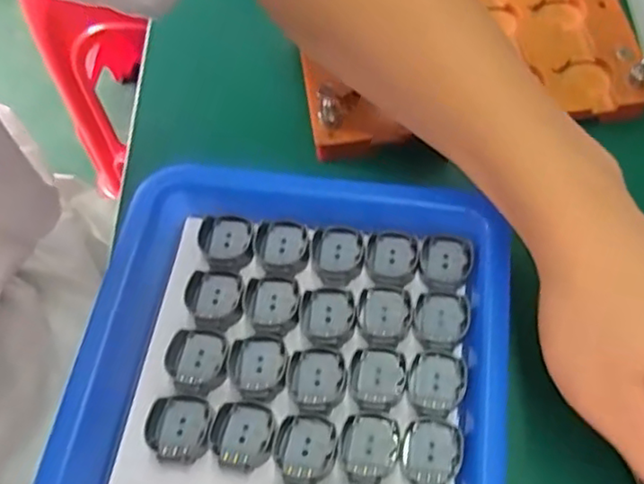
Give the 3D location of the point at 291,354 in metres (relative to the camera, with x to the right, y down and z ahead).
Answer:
(-0.010, 0.050, 0.279)

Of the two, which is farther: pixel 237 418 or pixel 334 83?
pixel 334 83

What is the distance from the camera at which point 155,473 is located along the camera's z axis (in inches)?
10.50

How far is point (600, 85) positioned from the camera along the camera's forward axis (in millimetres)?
333

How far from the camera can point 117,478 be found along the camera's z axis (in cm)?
26.7

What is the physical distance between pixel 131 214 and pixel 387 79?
136mm

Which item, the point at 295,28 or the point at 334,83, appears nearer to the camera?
the point at 295,28

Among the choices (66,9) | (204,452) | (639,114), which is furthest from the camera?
(66,9)

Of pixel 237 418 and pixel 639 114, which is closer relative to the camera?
pixel 237 418

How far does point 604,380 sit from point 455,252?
10.9cm

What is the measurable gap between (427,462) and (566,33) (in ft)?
0.847

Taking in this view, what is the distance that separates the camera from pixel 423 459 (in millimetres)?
250

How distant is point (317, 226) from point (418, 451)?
0.117m

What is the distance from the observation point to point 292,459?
259 millimetres

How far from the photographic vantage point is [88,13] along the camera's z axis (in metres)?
0.895

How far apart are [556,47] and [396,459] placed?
24.7cm

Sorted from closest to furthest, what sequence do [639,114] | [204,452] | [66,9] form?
[204,452] < [639,114] < [66,9]

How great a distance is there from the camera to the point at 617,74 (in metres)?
0.335

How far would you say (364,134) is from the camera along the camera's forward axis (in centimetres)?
33.0

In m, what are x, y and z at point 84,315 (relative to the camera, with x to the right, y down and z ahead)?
(-0.135, 0.045, 0.401)

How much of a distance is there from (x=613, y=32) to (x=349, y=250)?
205 millimetres

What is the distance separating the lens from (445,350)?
0.890ft

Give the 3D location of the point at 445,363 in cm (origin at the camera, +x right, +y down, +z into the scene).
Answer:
(5.6, 5.3, 27.0)
